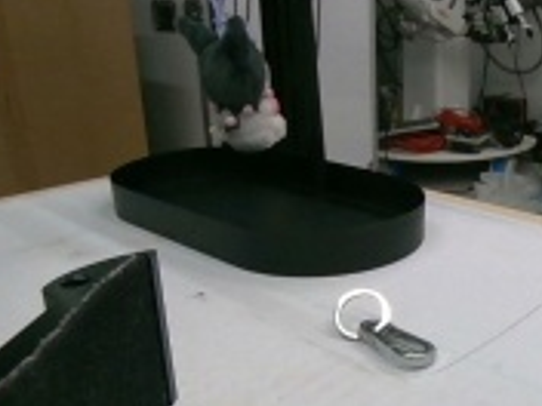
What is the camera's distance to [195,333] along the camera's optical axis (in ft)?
1.214

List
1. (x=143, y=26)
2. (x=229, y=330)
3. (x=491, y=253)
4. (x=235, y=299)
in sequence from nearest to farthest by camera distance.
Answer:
(x=229, y=330) → (x=235, y=299) → (x=491, y=253) → (x=143, y=26)

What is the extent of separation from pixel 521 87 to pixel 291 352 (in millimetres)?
3385

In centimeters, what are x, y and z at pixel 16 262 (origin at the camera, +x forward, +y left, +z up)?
(49.8, 16.7, -4.2)

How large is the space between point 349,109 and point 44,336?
2395 mm

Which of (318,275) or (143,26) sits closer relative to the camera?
(318,275)

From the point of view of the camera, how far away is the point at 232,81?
612 mm

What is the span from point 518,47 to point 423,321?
3.330m

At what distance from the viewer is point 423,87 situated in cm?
308.7

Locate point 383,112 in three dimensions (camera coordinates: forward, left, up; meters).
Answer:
(3.092, -0.525, 0.420)

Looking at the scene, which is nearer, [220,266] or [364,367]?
[364,367]

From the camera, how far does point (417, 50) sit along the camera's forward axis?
10.039 feet

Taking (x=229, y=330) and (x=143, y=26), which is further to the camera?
(x=143, y=26)

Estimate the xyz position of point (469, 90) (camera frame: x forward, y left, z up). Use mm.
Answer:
(3199, -971, 555)

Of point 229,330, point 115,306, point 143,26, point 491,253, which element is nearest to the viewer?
point 115,306

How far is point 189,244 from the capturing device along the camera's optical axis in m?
0.496

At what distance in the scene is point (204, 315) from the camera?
0.391 meters

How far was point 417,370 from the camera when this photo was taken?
1.012ft

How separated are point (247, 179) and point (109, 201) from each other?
0.123 metres

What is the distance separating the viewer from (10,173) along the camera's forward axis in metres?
1.895

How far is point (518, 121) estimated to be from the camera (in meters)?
3.135

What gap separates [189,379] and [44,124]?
1.688 meters

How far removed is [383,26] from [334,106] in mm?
802
